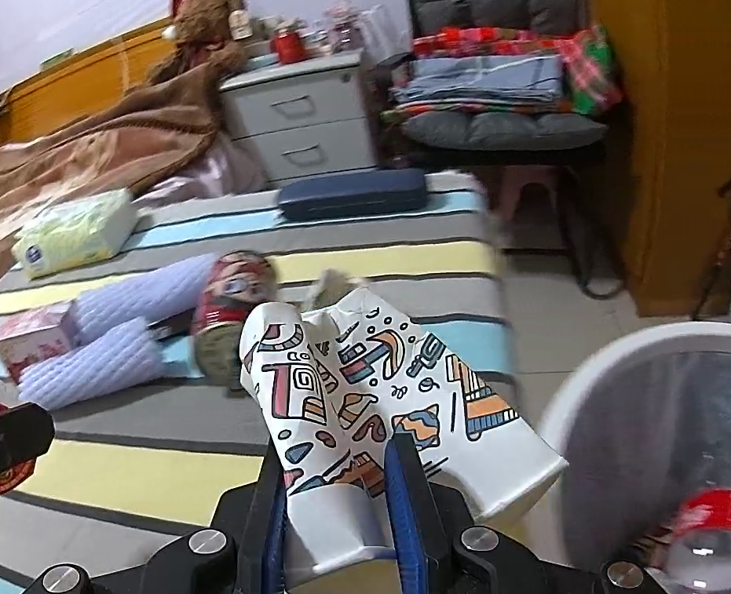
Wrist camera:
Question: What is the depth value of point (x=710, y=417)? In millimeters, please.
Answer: About 250 millimeters from the camera.

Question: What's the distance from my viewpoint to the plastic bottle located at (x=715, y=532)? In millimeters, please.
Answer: Around 183 millimeters.

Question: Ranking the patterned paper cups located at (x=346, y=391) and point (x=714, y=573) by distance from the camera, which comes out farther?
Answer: Probably point (x=714, y=573).

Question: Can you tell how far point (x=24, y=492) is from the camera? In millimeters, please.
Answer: The camera is 214 millimeters from point (x=24, y=492).

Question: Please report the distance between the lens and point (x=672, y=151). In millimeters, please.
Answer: Approximately 762 millimeters.

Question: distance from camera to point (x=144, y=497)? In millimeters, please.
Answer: Its depth is about 208 millimeters.

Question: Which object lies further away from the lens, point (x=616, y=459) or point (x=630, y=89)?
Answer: The more distant is point (x=630, y=89).

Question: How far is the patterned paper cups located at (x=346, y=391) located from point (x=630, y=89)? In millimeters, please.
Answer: Best guess: 1004 millimeters.

